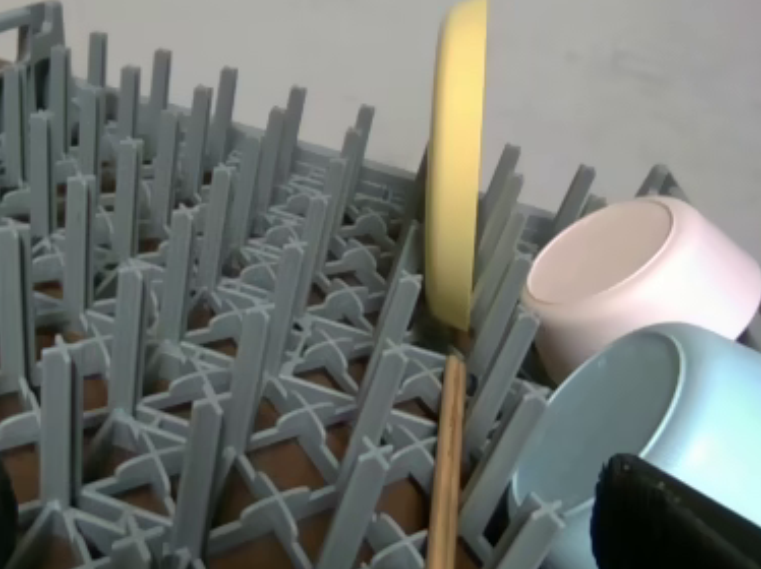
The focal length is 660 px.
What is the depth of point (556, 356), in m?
0.34
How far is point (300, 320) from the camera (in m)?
0.38
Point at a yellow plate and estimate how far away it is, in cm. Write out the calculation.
Pixel: (460, 57)
Edges: (445, 321), (462, 2)
Size in the image = sqrt((462 - 445)^2 + (321 - 2)^2) = 319 px
Real size: about 15.2 cm
Depth = focal length * real size / size in the image = 660 * 15.2 / 319 = 31.4 cm
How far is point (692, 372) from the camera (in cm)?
20.4
